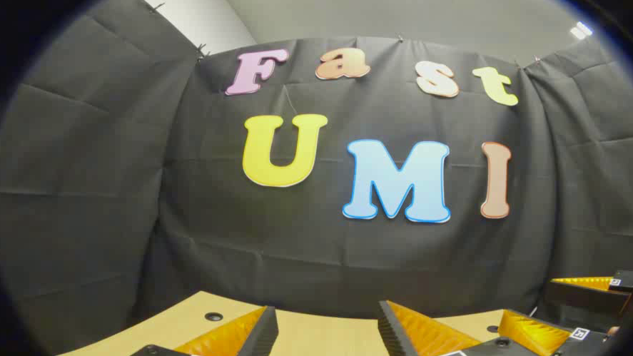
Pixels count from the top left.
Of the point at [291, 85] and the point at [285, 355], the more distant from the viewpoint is the point at [291, 85].
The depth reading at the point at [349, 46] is 1079mm.
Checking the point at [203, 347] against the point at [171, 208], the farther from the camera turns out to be the point at [171, 208].
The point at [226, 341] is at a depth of 77mm.
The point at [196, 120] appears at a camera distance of 1032mm.
